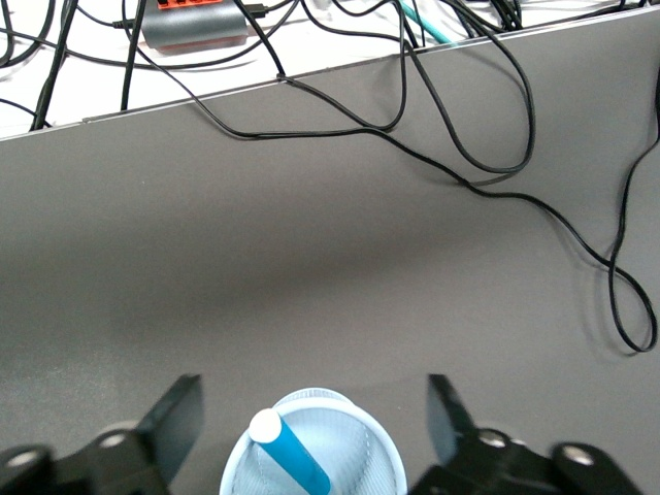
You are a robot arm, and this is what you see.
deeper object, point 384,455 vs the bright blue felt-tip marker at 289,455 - point 384,455
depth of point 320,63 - 47.4 cm
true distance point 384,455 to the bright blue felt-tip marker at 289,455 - 7.1 cm
